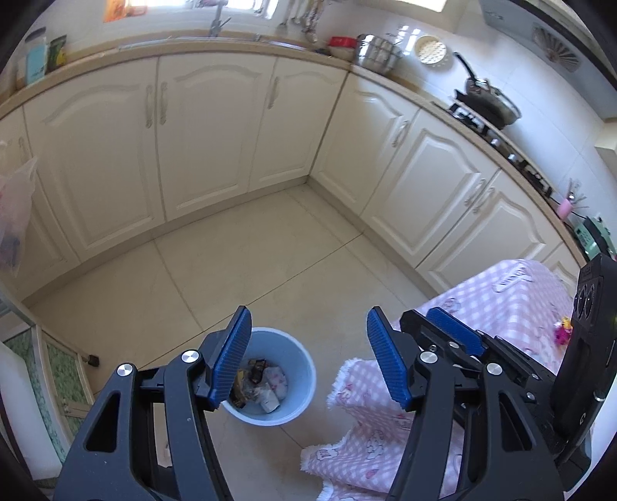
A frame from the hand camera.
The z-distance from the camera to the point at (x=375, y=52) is 97.6 centimeters.
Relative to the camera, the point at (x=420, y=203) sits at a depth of 96.8 centimeters.
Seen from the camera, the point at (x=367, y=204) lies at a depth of 118.4 centimeters.
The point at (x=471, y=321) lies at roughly 29.1 centimeters from the camera.
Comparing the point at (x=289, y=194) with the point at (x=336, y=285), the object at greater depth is the point at (x=289, y=194).
